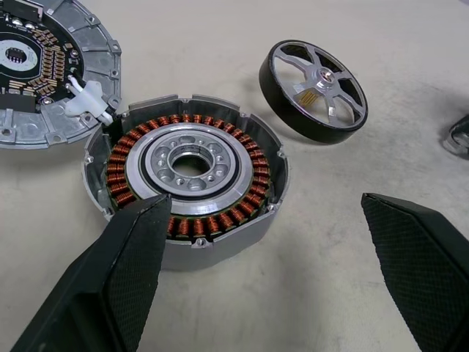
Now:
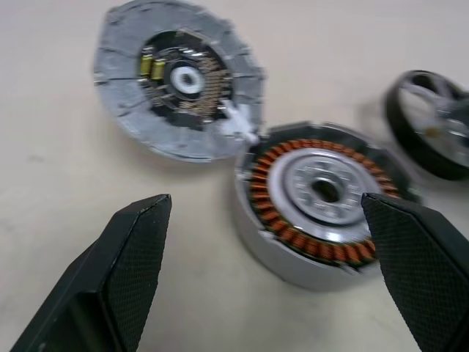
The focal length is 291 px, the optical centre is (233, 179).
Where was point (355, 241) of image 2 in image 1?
[217, 211]
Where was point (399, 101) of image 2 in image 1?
[272, 69]
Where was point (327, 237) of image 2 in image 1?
[187, 212]
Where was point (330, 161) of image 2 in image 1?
[197, 134]
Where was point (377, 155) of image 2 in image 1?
[248, 124]
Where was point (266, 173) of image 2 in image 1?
[125, 153]
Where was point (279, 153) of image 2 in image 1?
[144, 131]
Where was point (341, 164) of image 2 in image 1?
[210, 136]
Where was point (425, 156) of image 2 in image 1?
[299, 121]
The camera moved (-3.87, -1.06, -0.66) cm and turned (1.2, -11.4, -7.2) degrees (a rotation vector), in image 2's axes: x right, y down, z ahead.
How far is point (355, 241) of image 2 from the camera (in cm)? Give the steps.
Same point in image 1: (217, 211)
Lens distortion: small
Without the rotation = (217, 211) rotated by (-1.2, 11.4, 7.2) degrees = (271, 219)
Shift in x = 271 − 355 = -84 px
Pixels from centre = 271 − 233 = 38 px
Depth = (focal length × move right − pixels from centre × move ahead) ÷ shift = (291 × (-3.87) − 38 × (-0.66)) ÷ (-84) = (-1126.17 − (-25.08)) ÷ (-84) = -1101.09 ÷ (-84) = 13.1 cm
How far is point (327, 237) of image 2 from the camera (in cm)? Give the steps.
Same point in image 1: (187, 212)
Lens distortion: small
Without the rotation = (187, 212) rotated by (-1.2, 11.4, 7.2) degrees = (241, 215)
Shift in x = 241 − 327 = -86 px
Pixels from centre = 241 − 233 = 8 px
Depth = (focal length × move right − pixels from centre × move ahead) ÷ shift = (291 × (-3.87) − 8 × (-0.66)) ÷ (-86) = (-1126.17 − (-5.28)) ÷ (-86) = -1120.89 ÷ (-86) = 13.0 cm
